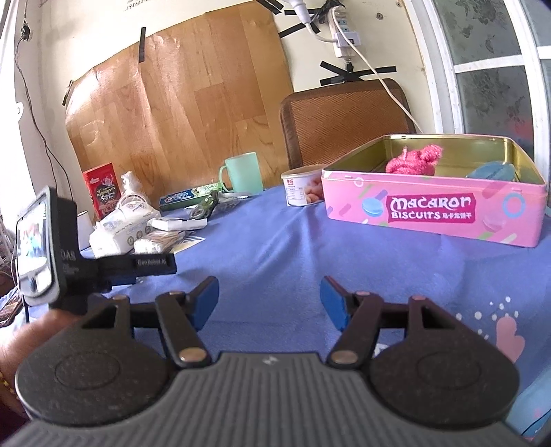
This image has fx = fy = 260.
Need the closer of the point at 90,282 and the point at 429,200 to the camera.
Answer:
point at 90,282
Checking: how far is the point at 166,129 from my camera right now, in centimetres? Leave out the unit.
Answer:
68.9
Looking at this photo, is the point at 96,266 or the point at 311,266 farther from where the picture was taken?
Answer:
point at 311,266
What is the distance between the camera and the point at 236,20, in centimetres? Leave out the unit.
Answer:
55.1
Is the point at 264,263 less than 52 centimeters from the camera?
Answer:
yes
